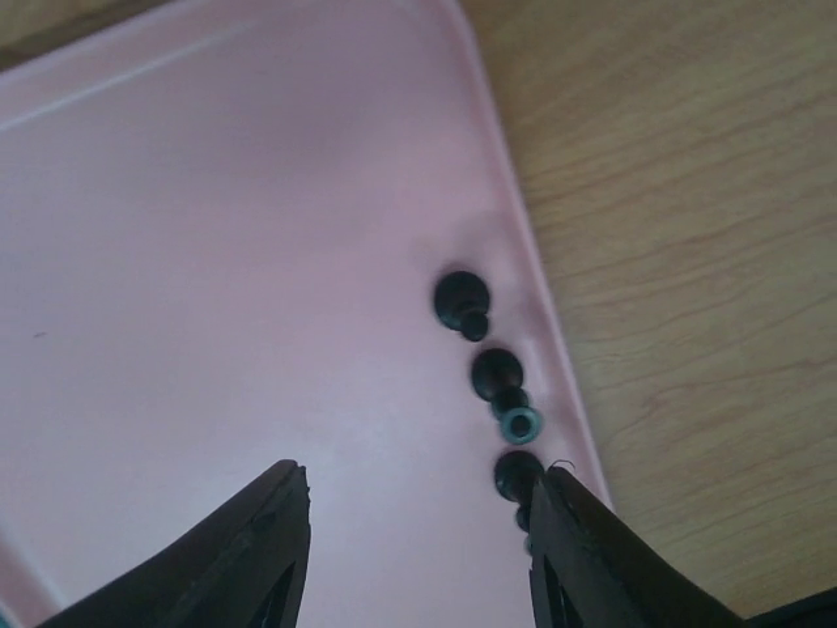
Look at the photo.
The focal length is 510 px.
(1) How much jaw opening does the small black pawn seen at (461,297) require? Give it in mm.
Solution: 18 mm
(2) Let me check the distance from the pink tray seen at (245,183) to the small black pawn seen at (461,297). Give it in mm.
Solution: 76 mm
